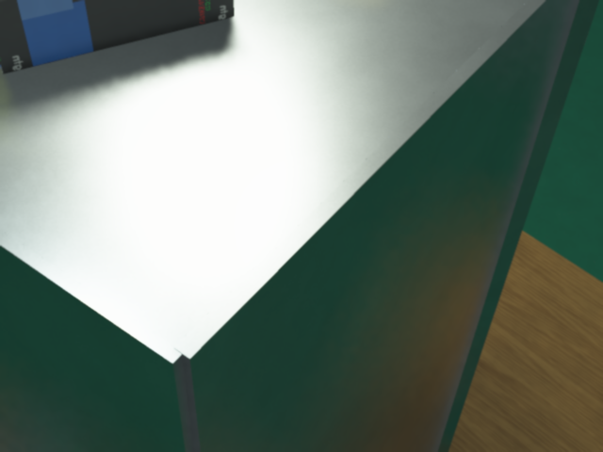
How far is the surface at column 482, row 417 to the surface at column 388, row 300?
655 millimetres
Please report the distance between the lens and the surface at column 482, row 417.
957 millimetres
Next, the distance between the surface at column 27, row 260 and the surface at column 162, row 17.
115 millimetres
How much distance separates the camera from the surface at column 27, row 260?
238 millimetres
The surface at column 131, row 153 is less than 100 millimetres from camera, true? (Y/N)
N
